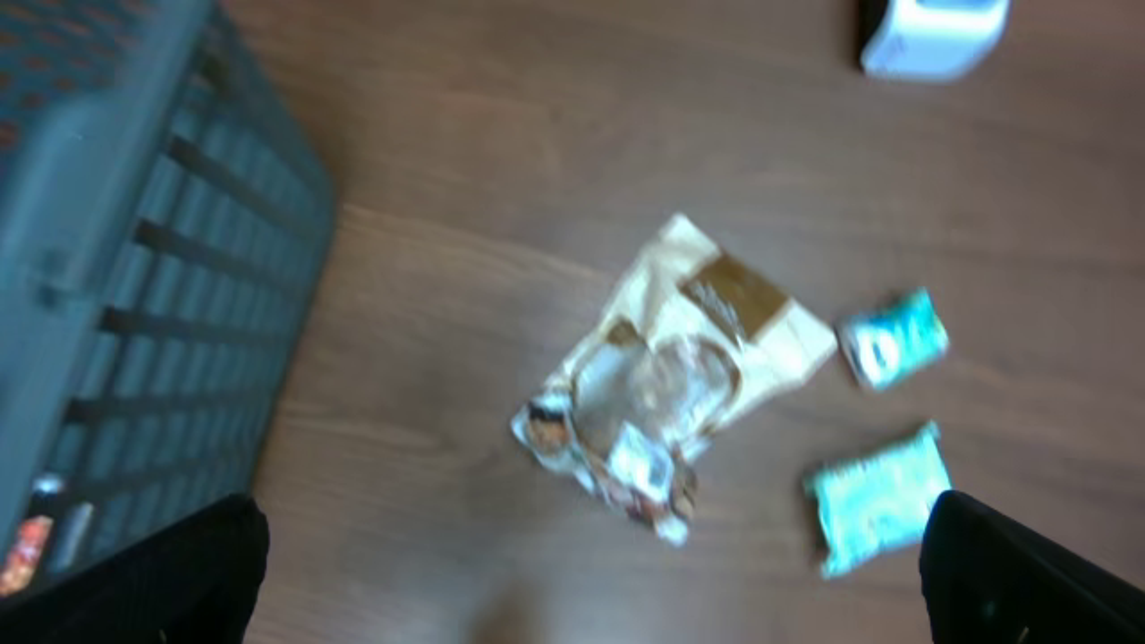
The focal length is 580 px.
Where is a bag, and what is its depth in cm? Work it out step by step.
Position in the image: (671, 374)
Opposite edges: (589, 493), (758, 273)
Apparent span = √((758 − 589)² + (493 − 273)²) = 277 px
True span ≈ 21.4 cm
Depth = focal length × true span ÷ apparent span = 580 × 21.4 ÷ 277 = 44.8 cm
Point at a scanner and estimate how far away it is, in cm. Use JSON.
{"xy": [931, 33], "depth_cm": 44.3}
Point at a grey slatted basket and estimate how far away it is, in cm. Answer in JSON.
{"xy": [124, 269], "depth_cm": 22.5}
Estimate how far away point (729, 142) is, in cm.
48.8
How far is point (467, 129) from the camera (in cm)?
47.9
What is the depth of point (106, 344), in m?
0.225
